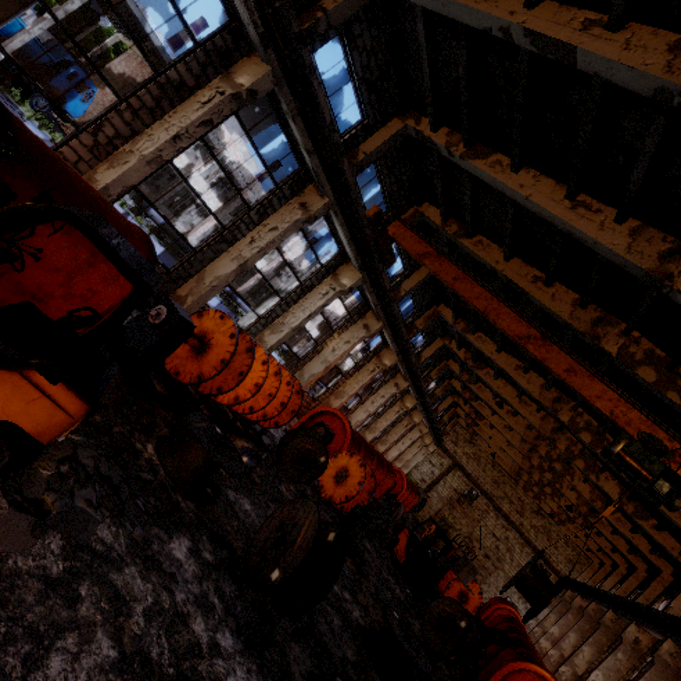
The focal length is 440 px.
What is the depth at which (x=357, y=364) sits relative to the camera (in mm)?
25113

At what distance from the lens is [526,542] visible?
143ft

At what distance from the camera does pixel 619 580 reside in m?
33.1

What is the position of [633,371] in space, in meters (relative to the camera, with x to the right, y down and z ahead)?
(8.89, 0.88, 13.40)

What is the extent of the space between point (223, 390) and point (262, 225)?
18.1 feet

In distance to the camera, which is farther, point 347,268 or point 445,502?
point 445,502

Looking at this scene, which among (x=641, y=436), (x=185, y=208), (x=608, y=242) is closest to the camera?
(x=608, y=242)

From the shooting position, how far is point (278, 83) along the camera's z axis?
32.4ft

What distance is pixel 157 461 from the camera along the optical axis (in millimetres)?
7649

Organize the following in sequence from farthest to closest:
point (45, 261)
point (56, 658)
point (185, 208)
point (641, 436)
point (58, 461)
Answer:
point (185, 208) > point (641, 436) > point (45, 261) > point (58, 461) > point (56, 658)

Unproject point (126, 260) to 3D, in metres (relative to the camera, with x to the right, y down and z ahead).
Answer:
(-2.10, -0.81, 4.36)

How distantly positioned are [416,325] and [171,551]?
69.1ft

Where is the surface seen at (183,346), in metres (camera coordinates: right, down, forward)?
(-3.80, 0.09, 10.88)

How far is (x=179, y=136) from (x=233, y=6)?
9.85 feet

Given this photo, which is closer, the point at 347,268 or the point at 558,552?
the point at 347,268

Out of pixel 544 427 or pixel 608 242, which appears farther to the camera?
pixel 544 427

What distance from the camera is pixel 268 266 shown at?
43915 mm

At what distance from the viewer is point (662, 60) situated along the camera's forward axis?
22.3ft

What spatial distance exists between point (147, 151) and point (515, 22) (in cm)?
793

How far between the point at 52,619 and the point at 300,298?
14.3 metres

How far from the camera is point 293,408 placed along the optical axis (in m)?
14.4

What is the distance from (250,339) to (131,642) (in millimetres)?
7579

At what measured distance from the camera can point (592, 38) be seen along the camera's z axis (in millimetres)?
7378
